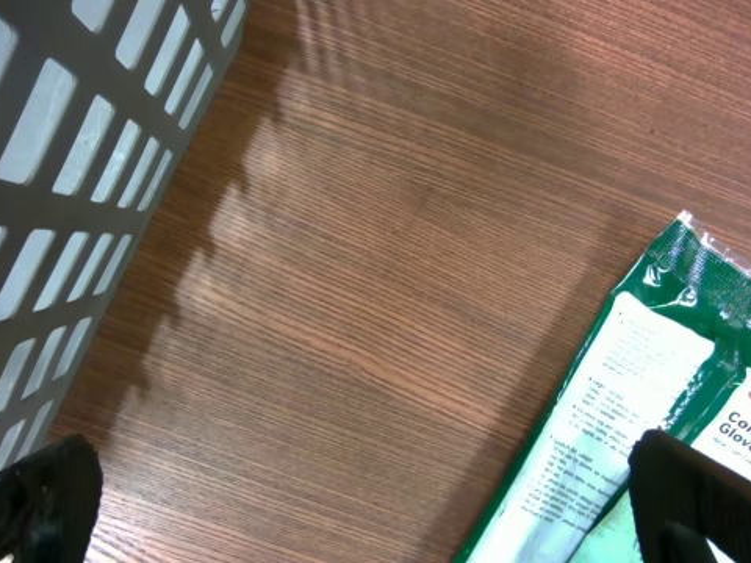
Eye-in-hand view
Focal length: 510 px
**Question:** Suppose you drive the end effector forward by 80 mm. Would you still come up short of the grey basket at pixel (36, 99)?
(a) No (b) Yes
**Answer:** (a) No

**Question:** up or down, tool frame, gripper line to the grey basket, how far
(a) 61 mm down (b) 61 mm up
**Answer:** (b) 61 mm up

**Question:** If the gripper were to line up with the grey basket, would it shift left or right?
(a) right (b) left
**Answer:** (b) left

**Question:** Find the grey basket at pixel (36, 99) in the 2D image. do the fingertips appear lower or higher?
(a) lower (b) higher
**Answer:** (a) lower

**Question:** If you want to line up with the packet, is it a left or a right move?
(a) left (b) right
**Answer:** (b) right

